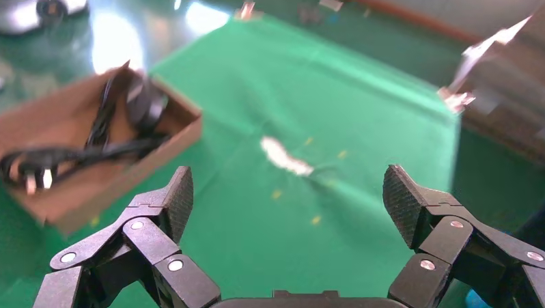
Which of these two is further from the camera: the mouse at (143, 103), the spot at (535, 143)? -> The spot at (535, 143).
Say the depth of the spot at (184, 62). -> 61.5 centimeters.
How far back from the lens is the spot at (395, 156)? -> 54.2 centimeters.
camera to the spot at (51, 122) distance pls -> 45.3 centimeters.
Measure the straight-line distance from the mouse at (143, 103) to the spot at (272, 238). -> 27.9 centimeters.
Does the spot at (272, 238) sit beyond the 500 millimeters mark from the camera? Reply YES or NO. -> NO.
